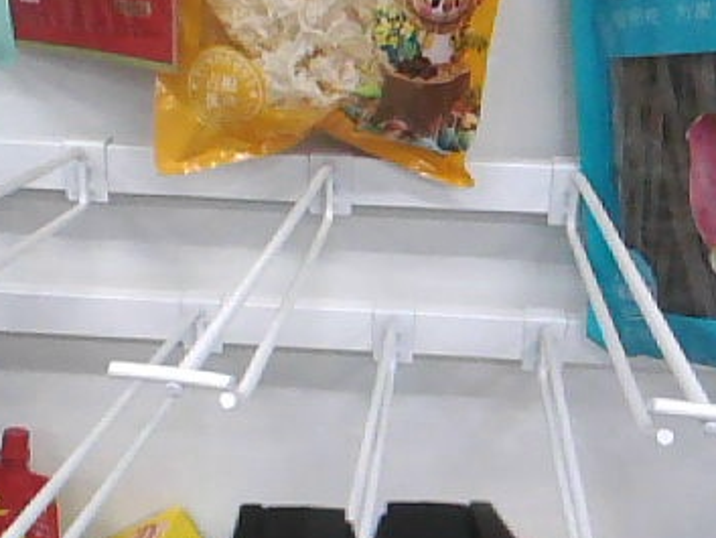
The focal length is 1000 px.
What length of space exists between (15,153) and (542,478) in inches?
15.71

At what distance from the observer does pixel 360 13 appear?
51.3cm

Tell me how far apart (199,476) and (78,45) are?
0.310 m

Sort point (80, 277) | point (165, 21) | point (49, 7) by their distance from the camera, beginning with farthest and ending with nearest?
point (80, 277) > point (49, 7) > point (165, 21)

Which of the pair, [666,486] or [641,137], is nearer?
[641,137]

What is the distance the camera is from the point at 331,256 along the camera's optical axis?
627 millimetres

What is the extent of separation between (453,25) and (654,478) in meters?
0.342

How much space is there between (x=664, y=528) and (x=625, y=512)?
0.100ft

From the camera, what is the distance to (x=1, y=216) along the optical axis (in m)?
0.636

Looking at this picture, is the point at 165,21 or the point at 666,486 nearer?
the point at 165,21

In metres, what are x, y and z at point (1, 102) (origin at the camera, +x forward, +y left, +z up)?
(0.612, 0.216, 0.100)

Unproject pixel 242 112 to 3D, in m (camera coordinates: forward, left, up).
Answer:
(0.528, 0.061, 0.082)

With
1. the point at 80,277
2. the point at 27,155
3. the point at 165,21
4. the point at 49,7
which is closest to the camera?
the point at 165,21

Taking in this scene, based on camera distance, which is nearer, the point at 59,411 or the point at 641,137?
the point at 641,137

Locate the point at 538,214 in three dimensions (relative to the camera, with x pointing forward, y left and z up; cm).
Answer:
(60.3, -10.8, 3.3)

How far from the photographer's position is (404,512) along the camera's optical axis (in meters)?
0.116

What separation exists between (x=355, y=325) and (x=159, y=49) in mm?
207

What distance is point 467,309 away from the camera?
623 mm

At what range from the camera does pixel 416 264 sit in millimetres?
624

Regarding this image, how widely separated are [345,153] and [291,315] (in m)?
0.111

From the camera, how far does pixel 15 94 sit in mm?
609

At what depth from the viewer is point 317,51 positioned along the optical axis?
0.517 metres

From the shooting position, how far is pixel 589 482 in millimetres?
676
